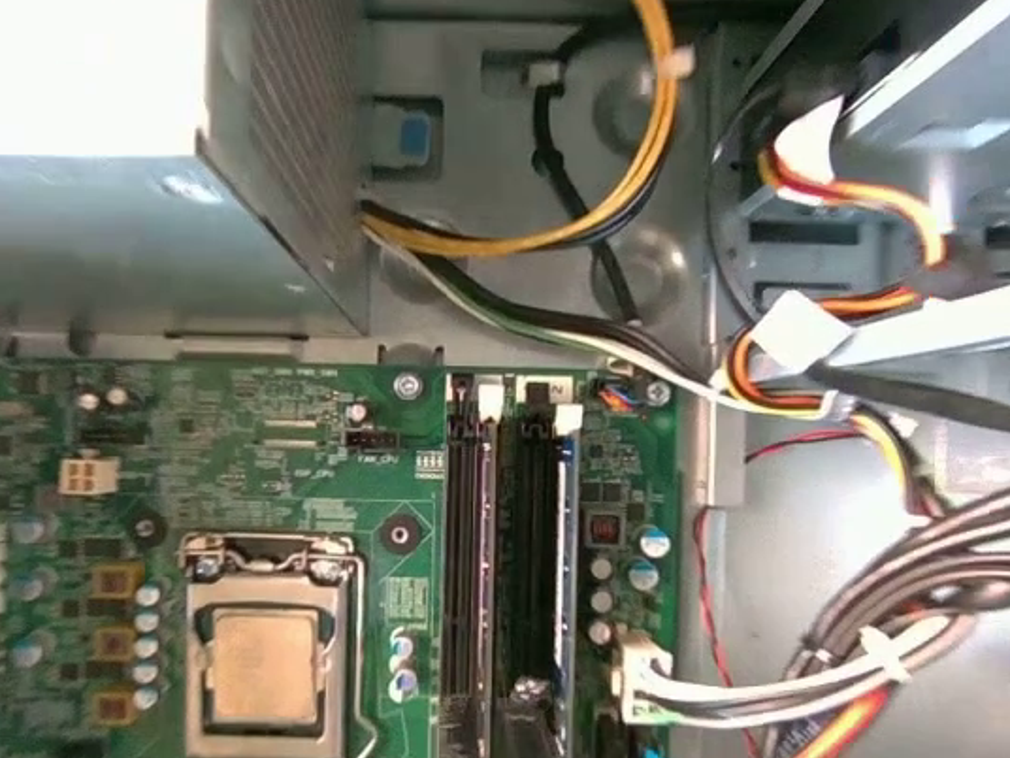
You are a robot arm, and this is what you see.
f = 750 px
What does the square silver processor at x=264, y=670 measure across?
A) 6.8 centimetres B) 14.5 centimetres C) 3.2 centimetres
C

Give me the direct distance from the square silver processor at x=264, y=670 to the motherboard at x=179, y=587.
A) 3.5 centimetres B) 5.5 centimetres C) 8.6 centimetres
A

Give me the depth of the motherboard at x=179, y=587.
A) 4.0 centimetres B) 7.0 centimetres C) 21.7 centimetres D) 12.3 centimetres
C

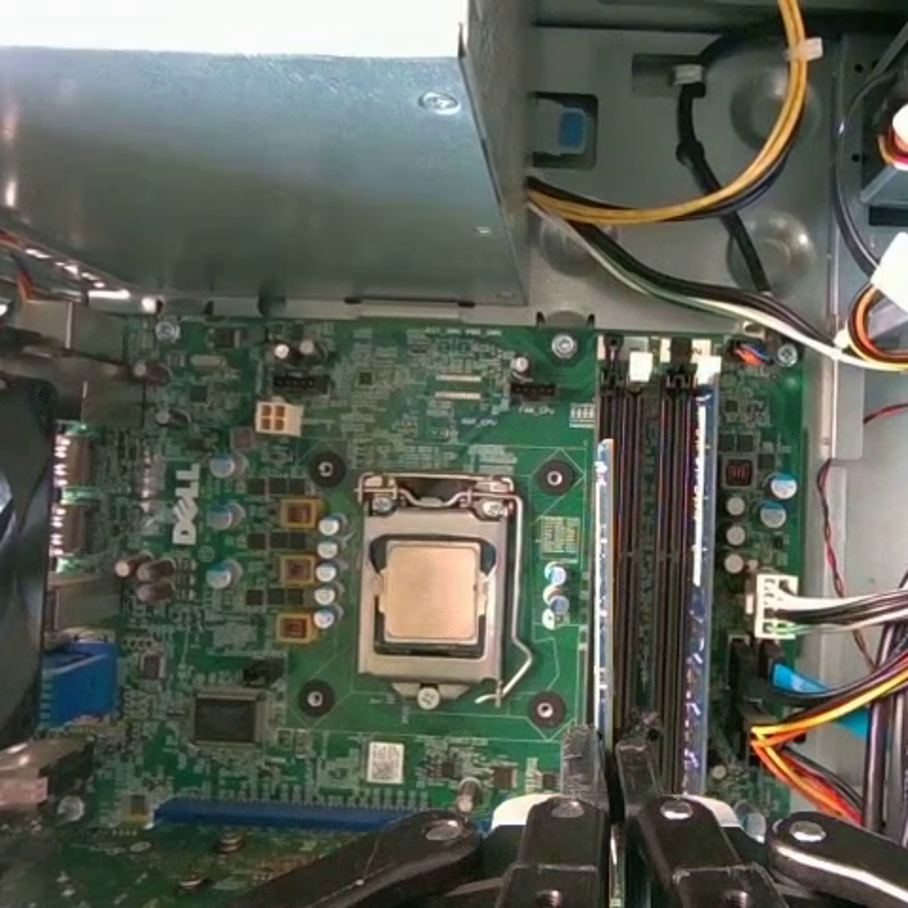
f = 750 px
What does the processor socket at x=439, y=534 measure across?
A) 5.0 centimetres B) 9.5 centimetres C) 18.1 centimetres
A

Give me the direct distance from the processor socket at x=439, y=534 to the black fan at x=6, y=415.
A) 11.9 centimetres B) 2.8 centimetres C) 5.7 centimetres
A

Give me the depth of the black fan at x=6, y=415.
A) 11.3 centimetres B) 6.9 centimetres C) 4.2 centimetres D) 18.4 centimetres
D

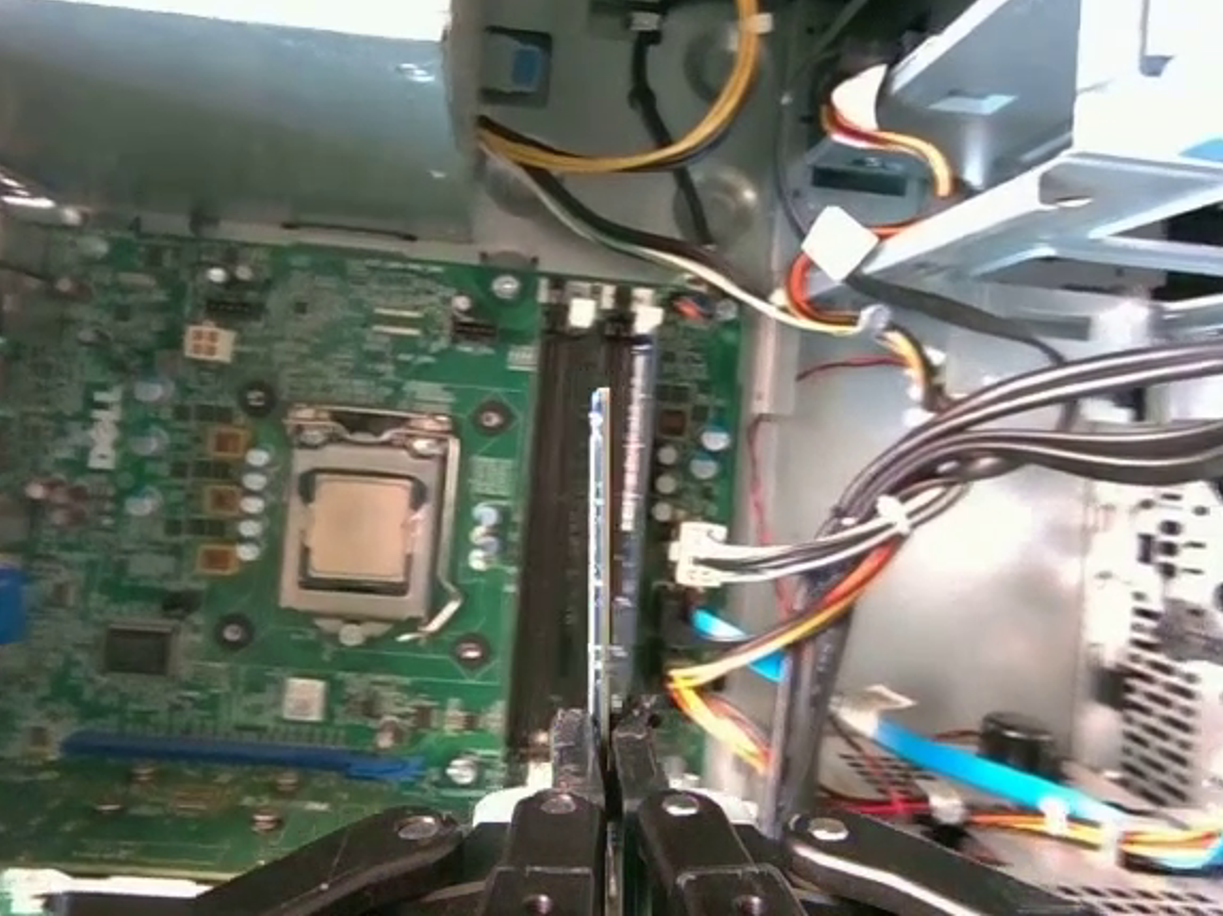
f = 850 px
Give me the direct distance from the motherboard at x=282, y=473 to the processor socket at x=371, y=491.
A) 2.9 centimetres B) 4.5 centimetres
A

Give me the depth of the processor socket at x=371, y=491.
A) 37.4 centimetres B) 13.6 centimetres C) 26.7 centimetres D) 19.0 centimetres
C

